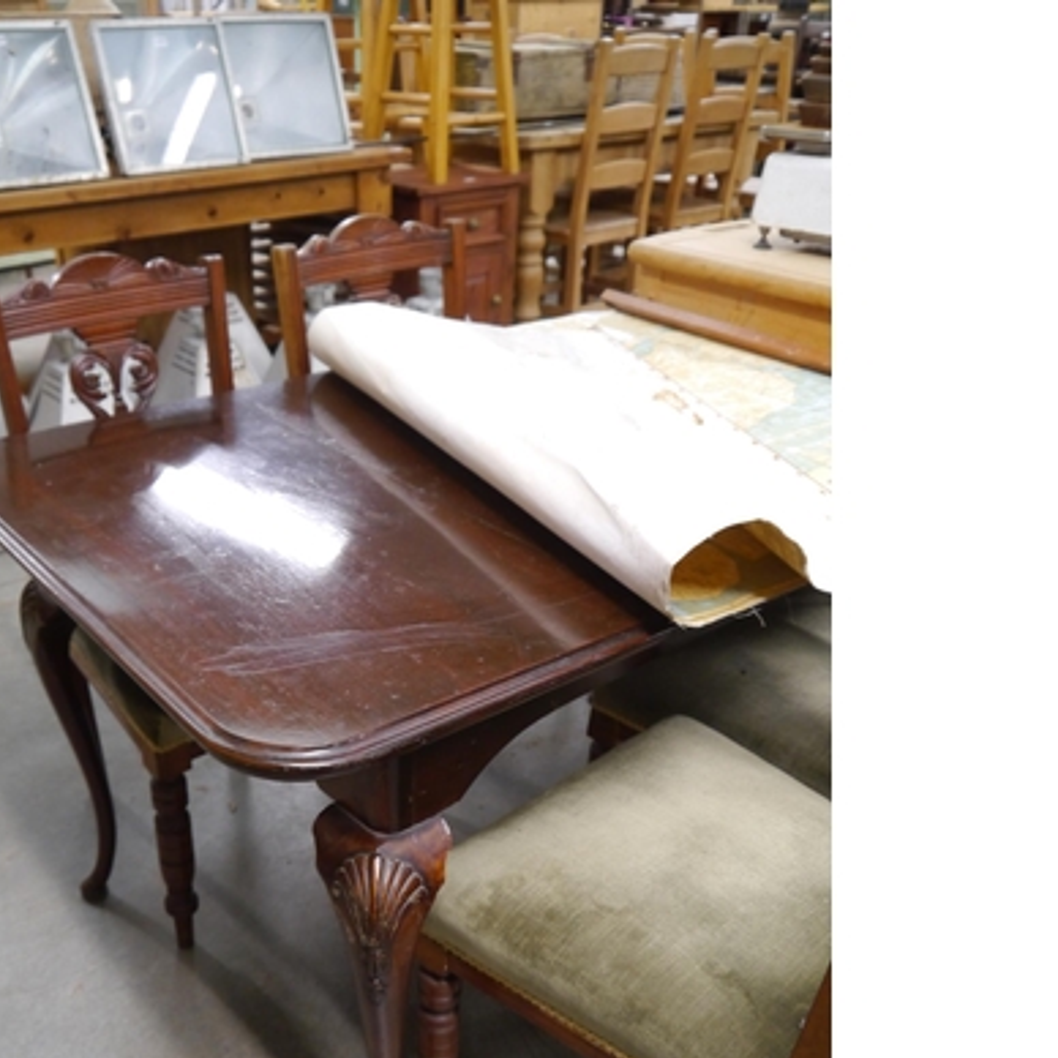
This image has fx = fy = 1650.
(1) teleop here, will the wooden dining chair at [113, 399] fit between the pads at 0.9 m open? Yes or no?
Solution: Yes.
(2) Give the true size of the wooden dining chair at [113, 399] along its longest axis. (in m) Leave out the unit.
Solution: 1.04
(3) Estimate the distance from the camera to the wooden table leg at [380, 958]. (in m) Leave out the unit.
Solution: 1.89
